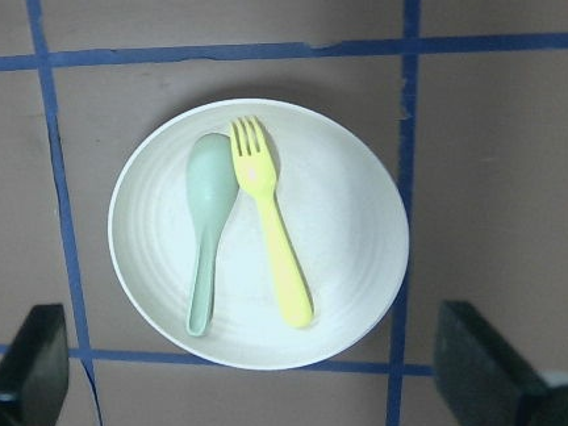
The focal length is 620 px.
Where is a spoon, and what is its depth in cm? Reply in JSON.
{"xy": [211, 175], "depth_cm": 40.7}
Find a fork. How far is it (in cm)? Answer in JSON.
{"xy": [254, 167], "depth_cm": 40.2}
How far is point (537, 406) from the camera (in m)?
0.105
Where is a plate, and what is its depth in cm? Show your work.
Location: (339, 200)
Edge pixels: (108, 234), (408, 234)
Apparent size = 408 - 108 = 300 px
True size ≈ 19.9 cm
Depth = focal length × true size / apparent size = 620 × 19.9 / 300 = 41.1 cm
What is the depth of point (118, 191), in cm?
41.6
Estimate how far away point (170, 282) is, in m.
0.454
